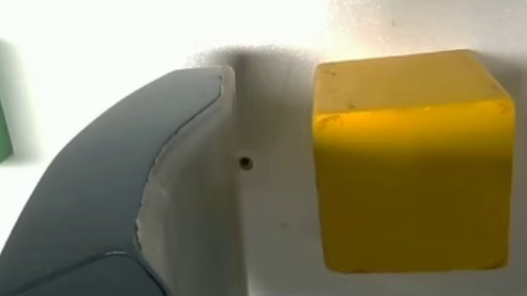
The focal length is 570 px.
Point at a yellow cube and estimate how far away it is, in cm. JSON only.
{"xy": [413, 176], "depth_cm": 11.6}
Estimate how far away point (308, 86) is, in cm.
15.7
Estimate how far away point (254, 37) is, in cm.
15.5
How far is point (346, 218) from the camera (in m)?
0.12
